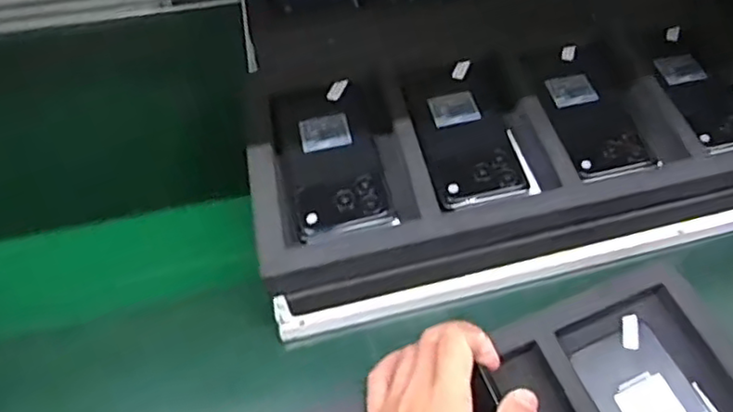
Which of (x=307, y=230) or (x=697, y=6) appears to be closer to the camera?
(x=307, y=230)

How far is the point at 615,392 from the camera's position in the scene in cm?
45.4

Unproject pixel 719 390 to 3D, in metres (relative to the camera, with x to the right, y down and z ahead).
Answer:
(0.251, 0.131, 0.445)

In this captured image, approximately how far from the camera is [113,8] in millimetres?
783

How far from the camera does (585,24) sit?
600 millimetres

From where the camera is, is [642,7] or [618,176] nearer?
[618,176]

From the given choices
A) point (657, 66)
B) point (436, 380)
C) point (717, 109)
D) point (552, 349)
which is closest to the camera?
point (436, 380)

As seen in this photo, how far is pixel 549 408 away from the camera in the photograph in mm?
447

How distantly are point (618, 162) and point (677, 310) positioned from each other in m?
0.123

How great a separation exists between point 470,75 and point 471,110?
46mm

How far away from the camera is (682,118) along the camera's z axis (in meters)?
0.507

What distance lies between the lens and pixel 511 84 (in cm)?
56.9

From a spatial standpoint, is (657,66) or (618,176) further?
(657,66)

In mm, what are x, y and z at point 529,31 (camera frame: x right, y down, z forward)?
(157, -169, 596)

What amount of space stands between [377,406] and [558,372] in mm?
129

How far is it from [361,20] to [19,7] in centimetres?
44.9

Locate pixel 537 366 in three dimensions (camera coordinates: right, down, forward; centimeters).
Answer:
(12.3, 11.4, 46.1)

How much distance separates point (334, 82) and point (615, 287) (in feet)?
0.987

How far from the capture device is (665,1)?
60.6 centimetres

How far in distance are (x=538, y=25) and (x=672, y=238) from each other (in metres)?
0.237

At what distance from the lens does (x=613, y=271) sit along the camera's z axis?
512 mm

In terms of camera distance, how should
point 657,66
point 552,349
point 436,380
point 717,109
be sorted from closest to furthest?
point 436,380
point 552,349
point 717,109
point 657,66

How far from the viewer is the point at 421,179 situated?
0.506 m
